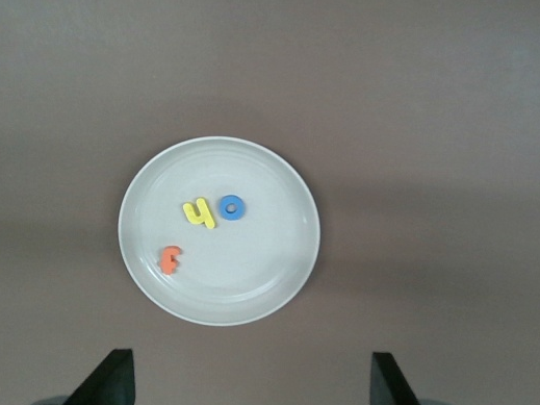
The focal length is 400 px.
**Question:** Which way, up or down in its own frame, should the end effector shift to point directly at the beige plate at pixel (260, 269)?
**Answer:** down

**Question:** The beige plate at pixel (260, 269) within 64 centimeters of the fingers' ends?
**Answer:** yes

